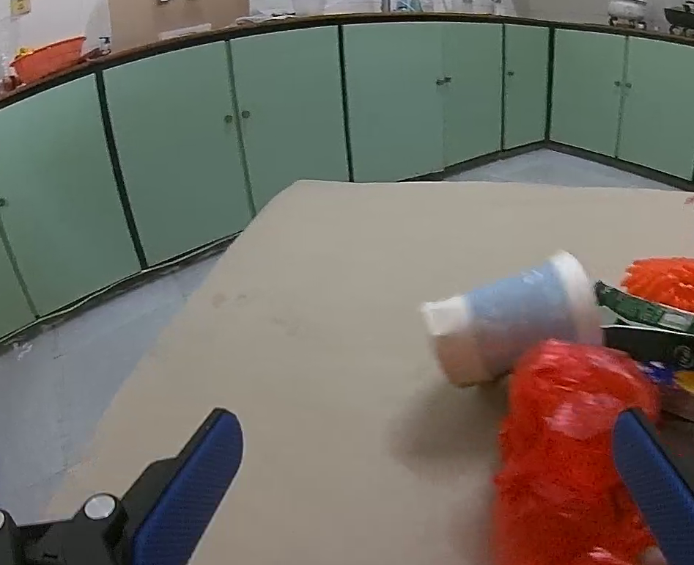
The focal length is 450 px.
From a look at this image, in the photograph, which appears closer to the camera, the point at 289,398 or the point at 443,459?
the point at 443,459

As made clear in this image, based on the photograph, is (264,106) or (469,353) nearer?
(469,353)

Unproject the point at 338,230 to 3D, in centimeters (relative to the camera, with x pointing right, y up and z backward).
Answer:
(-0.9, 5.3, -45.4)

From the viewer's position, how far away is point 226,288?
38.3 centimetres

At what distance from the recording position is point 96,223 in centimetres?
131.3

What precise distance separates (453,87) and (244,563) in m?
2.042

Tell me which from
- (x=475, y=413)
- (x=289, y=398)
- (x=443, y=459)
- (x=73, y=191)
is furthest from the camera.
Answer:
(x=73, y=191)

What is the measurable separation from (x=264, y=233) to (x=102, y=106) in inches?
43.44

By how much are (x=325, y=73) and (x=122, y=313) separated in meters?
1.098

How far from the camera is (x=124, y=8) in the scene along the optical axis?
4.042ft

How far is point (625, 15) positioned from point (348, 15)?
1.587m

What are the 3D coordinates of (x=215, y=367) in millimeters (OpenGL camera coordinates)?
(-90, -56, -293)

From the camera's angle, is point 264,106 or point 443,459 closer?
point 443,459

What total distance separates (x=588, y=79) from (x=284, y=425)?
248.7 cm

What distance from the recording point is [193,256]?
156.7 centimetres

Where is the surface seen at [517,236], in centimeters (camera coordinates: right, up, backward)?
(15.7, 4.3, -39.6)

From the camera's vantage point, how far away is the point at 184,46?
1241 millimetres

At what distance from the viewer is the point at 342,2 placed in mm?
1580

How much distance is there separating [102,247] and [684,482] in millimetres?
1579

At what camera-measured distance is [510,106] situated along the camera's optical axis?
2123mm

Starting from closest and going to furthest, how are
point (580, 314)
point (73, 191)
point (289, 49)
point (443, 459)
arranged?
point (580, 314) → point (443, 459) → point (73, 191) → point (289, 49)

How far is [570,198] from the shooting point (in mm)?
458

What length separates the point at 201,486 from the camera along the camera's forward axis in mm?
91
